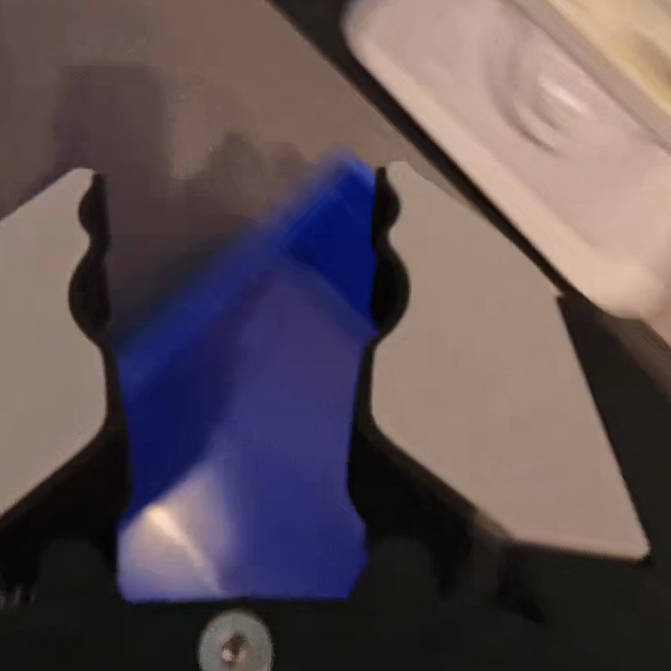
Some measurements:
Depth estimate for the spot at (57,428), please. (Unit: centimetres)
The spot at (57,428) sits about 7.3 cm away.
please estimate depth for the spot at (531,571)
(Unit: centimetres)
That's 6.9 cm.
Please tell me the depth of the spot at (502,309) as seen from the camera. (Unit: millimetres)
The camera is 96 mm from the spot at (502,309).
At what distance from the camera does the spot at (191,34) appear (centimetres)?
Around 30.1 cm.
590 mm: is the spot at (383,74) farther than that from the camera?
Nope.
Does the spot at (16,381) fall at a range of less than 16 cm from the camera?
Yep.
